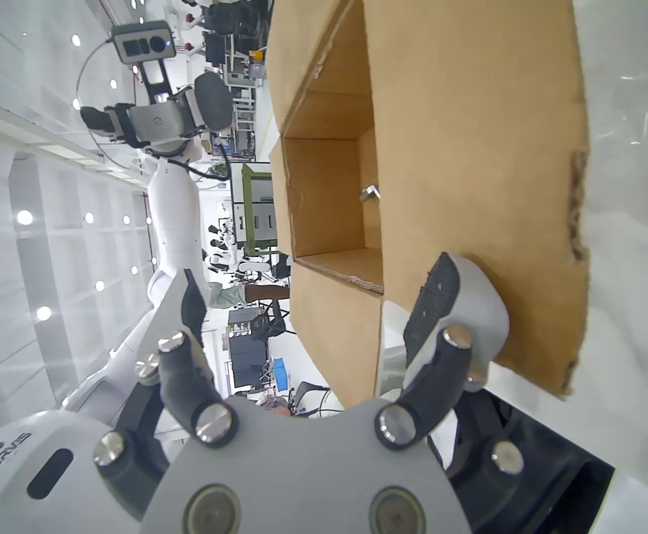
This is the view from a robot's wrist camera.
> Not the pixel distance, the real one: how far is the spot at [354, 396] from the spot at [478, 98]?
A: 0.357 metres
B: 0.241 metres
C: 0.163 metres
B
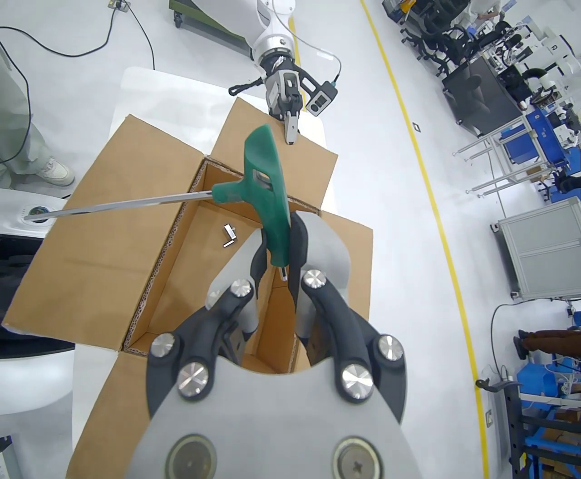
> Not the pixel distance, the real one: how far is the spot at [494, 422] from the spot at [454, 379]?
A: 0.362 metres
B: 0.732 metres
B
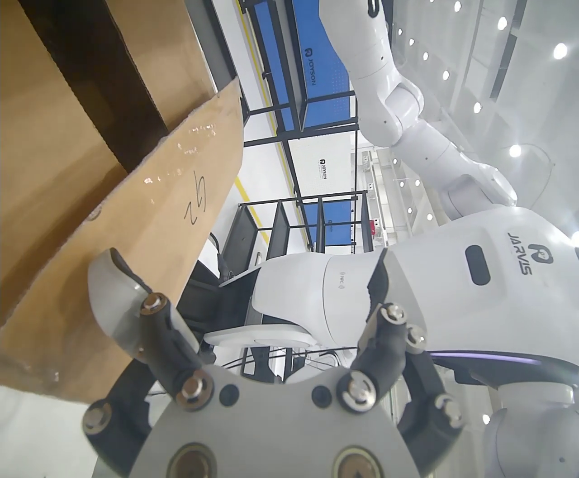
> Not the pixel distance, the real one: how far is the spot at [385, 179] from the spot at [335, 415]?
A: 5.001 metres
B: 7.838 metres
A
